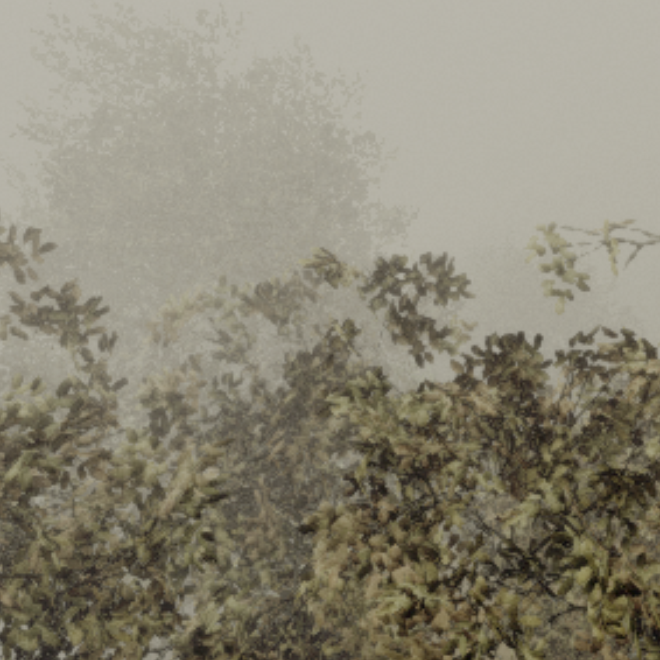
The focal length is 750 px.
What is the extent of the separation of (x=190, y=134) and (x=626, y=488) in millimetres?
18108

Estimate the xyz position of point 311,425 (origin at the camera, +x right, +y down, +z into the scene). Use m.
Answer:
(-0.10, 0.93, 7.87)

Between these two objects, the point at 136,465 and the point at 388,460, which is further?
the point at 136,465

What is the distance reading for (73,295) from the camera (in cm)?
672

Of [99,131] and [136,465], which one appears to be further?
[99,131]

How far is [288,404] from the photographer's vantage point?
8.38m

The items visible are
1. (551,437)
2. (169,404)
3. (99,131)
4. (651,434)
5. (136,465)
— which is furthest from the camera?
(99,131)

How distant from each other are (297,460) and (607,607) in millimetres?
4165

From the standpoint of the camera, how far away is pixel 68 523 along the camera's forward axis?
6648mm

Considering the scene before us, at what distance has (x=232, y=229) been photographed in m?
17.9

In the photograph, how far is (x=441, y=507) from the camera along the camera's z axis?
528 centimetres

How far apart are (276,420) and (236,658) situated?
7.16ft

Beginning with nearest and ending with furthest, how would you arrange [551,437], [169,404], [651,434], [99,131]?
[551,437] → [169,404] → [651,434] → [99,131]

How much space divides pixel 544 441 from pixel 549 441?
5cm

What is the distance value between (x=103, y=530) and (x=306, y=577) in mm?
1614

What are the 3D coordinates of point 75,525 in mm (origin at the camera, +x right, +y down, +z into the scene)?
(-1741, 1384, 6161)

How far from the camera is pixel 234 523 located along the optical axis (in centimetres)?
946

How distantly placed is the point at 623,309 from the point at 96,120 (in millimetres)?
28092

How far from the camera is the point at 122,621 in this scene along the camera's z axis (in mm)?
6048

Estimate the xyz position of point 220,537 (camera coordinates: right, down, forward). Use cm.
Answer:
(-97, 201, 807)

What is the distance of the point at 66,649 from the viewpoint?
6759mm

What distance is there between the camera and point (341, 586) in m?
6.03

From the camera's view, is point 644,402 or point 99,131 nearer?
point 644,402
